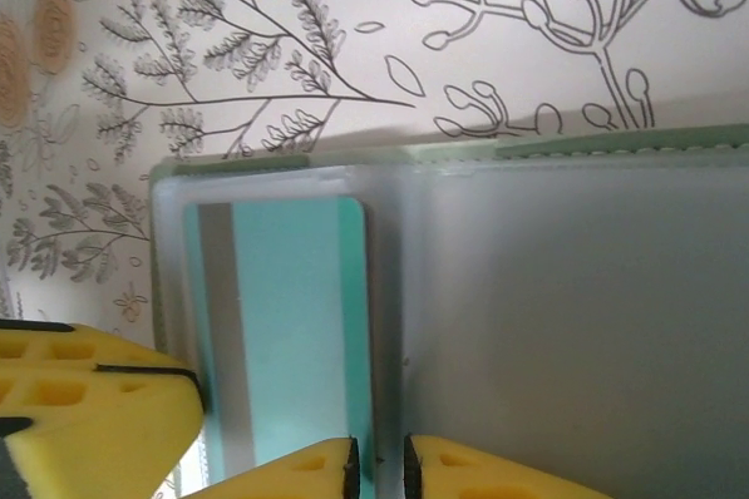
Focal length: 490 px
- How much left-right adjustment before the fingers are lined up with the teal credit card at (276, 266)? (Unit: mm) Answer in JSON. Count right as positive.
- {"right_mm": -23}
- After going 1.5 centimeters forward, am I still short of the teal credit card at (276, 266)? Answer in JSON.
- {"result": true}
